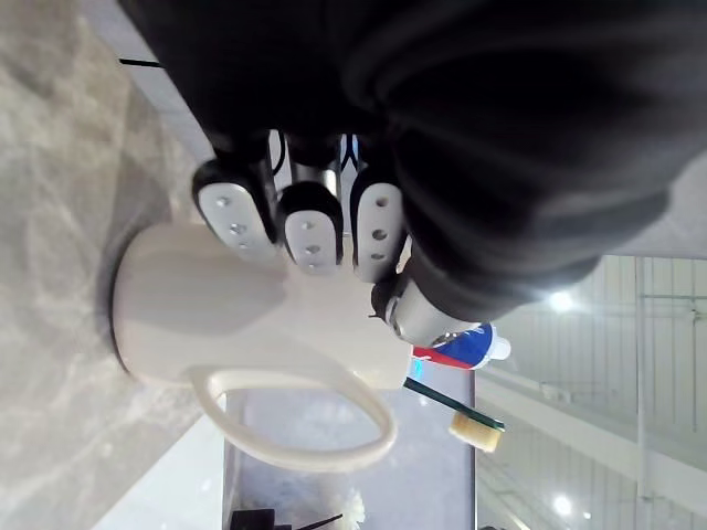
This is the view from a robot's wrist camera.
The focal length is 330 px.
- distance camera to the point at 470,289 (inches): 3.3
- the point at 419,184 observed depth (inches): 2.8
- camera-to-point at 239,43 distance (inches): 2.6
- deeper of the point at 278,311 and the point at 435,142: point at 278,311
- depth to the point at 278,331 (inches): 5.9
